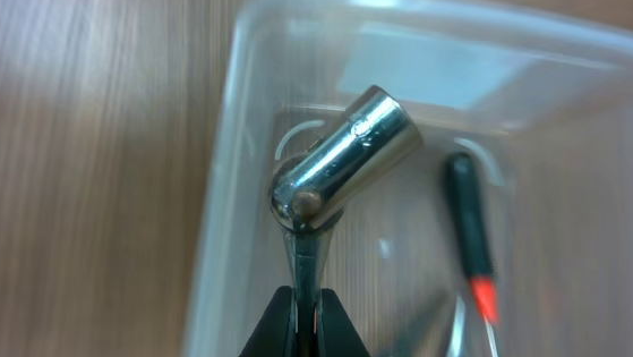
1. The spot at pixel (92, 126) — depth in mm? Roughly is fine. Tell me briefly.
Close to 218 millimeters.
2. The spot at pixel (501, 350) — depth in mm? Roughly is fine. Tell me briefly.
Close to 229 millimeters.
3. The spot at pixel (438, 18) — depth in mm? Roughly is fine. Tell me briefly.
Close to 254 millimeters.
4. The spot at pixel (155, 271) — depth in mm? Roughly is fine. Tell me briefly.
Close to 212 millimeters.
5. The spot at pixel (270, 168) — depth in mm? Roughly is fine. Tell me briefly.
Close to 227 millimeters.
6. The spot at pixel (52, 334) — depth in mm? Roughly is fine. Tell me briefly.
Close to 201 millimeters.
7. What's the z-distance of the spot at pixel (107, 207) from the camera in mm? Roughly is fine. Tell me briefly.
Maybe 213 millimeters.
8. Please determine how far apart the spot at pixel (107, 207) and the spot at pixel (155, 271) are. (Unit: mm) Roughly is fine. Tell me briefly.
Close to 48 millimeters.
